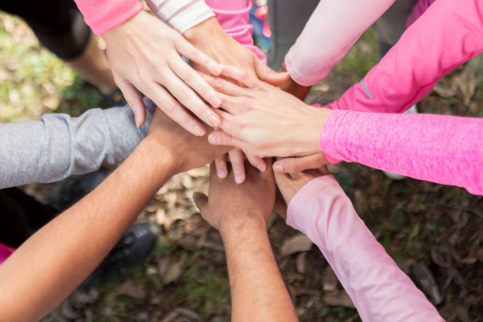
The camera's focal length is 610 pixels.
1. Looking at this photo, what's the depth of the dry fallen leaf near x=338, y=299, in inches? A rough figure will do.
Approx. 50 inches
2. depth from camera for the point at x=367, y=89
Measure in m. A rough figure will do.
Approx. 1.00 meters
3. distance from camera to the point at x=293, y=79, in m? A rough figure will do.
Approx. 1.06 meters
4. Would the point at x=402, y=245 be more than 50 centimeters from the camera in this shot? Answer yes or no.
Yes
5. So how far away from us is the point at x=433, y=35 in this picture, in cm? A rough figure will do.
Approx. 94 centimeters
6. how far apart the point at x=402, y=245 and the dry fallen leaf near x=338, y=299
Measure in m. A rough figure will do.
Approx. 0.18 meters
